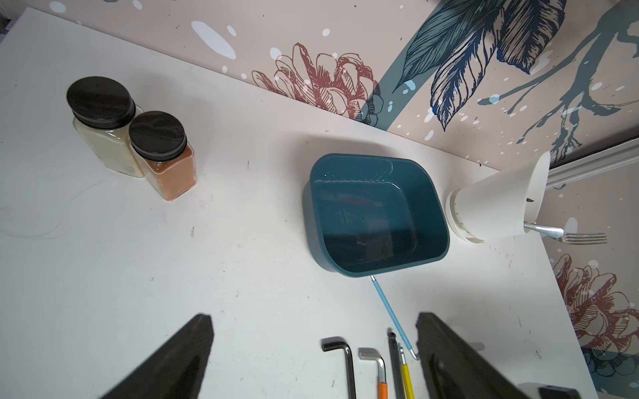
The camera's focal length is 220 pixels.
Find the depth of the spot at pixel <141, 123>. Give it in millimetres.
197 mm, roughly.

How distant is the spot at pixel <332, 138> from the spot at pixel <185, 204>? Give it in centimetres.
Around 27.0 cm, point to point.

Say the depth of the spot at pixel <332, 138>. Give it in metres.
0.431 m.

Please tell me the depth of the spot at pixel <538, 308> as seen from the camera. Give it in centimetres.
It's roughly 52.2 cm from the lens.

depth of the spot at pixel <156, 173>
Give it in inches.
The camera is 8.5 in from the spot at pixel <156, 173>.

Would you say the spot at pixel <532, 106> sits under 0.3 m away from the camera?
No.

